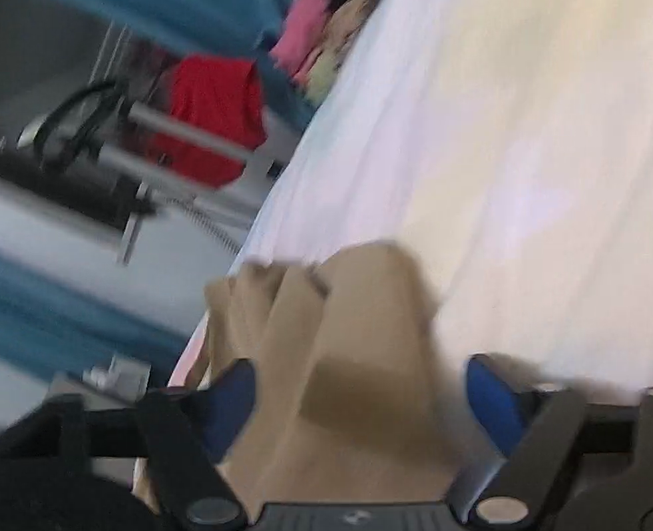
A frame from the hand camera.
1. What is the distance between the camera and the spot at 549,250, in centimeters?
12.1 cm
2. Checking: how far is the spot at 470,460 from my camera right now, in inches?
4.7 in
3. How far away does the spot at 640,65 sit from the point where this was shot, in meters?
0.106 m
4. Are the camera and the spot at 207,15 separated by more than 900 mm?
Yep
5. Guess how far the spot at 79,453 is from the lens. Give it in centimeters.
6.9 cm
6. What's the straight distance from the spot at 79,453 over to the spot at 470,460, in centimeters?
9.5 cm
